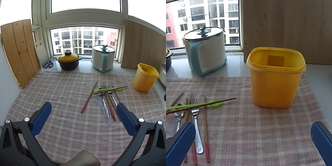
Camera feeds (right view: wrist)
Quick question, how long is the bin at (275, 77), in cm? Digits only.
17.2

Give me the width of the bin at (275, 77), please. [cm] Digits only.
12.1

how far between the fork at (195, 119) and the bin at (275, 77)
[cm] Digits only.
23.9

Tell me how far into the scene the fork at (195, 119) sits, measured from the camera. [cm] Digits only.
34.2

